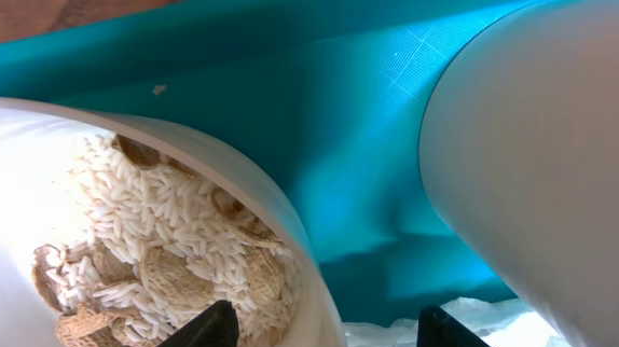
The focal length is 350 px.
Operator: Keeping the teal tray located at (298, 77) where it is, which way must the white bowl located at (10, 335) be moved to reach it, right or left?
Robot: Right.
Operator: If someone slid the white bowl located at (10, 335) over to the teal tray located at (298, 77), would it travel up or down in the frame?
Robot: Up.
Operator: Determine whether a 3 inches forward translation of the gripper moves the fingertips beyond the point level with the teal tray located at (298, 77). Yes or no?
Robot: Yes.
